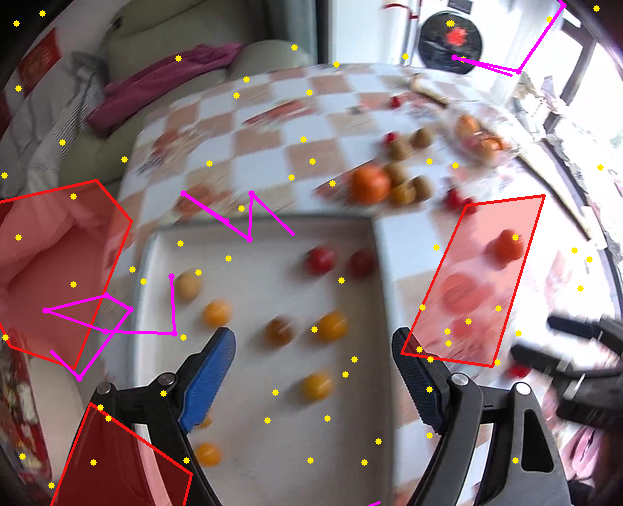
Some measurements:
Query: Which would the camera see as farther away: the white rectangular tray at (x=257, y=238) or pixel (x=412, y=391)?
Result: the white rectangular tray at (x=257, y=238)
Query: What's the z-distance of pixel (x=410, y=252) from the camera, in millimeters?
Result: approximately 213 millimeters
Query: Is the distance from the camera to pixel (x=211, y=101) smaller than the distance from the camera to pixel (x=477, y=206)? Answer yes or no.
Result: no
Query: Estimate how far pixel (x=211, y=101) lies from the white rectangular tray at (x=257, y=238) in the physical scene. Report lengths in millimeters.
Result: approximately 305 millimeters
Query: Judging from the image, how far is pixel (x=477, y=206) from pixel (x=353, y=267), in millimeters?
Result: approximately 185 millimeters
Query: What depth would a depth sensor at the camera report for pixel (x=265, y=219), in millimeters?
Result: approximately 193 millimeters
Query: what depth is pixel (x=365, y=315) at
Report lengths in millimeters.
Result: approximately 190 millimeters
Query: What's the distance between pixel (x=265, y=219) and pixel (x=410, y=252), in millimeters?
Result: approximately 134 millimeters
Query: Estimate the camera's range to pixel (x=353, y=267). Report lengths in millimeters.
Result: approximately 193 millimeters
